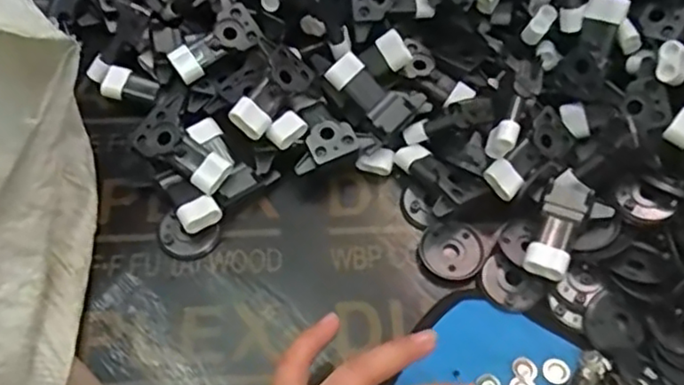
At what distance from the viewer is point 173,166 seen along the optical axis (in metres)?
0.43

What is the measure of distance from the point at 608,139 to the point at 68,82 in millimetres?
336

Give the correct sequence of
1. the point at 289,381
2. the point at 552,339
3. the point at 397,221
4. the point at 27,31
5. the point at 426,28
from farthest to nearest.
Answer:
1. the point at 426,28
2. the point at 397,221
3. the point at 552,339
4. the point at 27,31
5. the point at 289,381

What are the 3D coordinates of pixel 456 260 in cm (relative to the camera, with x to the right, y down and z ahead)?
(7.6, 4.5, 42.3)

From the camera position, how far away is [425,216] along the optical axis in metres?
0.44

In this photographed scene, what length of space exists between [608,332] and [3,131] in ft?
1.25

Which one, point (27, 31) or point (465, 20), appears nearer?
point (27, 31)

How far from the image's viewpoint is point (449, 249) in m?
0.43

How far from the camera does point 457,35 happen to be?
0.49 metres

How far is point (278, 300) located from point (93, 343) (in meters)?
0.12

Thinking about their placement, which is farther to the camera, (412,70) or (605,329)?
(412,70)

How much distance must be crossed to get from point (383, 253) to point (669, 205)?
0.19 m

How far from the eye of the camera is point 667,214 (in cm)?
40.7

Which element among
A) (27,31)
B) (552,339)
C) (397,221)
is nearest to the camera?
(27,31)

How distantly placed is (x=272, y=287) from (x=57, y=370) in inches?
5.30

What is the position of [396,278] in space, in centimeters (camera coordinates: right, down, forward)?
(3.6, 5.7, 41.9)

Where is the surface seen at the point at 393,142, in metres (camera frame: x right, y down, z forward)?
(0.036, -0.035, 0.450)

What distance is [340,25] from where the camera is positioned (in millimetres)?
468

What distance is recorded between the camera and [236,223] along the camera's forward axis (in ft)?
1.43

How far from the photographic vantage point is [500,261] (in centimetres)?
42.0

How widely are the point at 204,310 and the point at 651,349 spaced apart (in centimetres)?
27.8

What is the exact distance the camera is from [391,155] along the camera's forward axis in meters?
0.46

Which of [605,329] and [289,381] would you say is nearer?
[289,381]
